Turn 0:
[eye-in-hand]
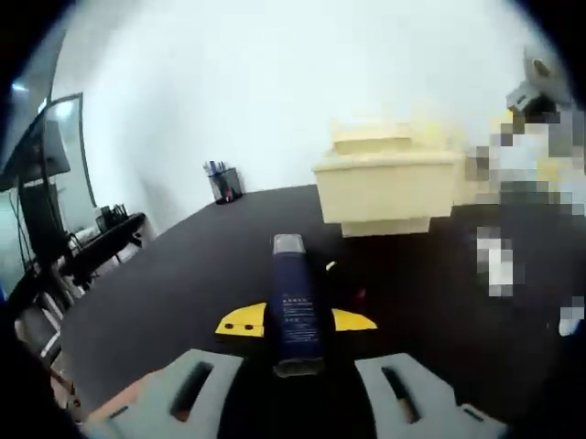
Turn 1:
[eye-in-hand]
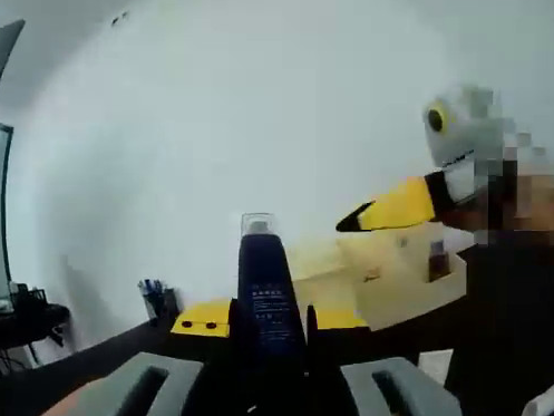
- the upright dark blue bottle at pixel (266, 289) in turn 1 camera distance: 110 mm.
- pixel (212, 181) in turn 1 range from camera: 646 mm.
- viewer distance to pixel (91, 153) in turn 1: 757 mm.
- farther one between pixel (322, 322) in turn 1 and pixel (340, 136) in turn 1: Pixel (340, 136) in turn 1.
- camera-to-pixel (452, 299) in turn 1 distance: 302 mm.
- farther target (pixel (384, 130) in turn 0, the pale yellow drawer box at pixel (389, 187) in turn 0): Pixel (384, 130) in turn 0.
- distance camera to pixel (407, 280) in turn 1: 382 mm.
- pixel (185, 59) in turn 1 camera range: 698 mm.
